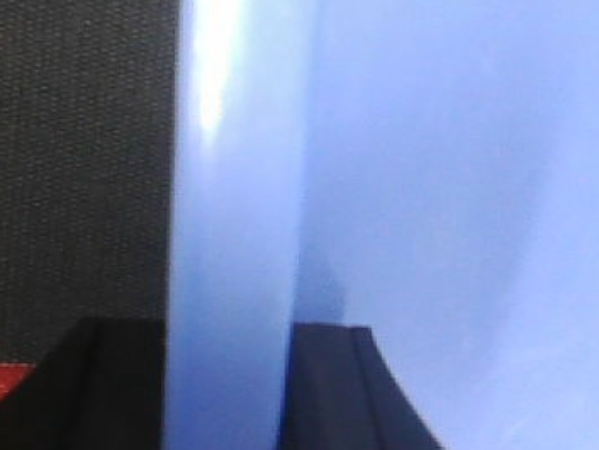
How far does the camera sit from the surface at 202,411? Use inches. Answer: 3.3
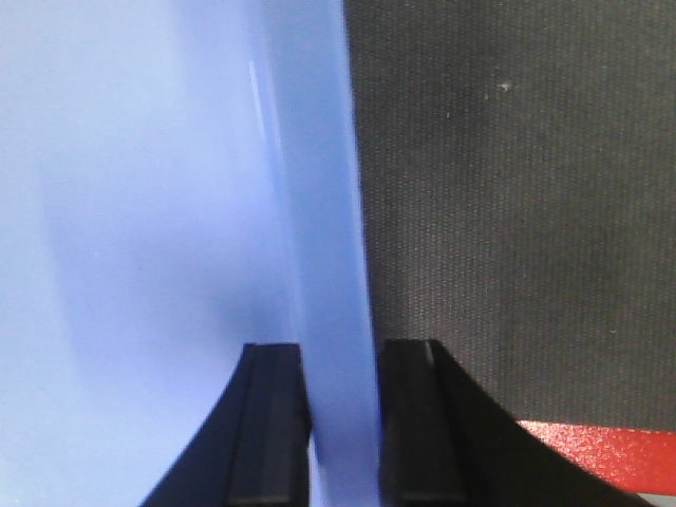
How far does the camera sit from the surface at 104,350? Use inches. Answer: 5.8
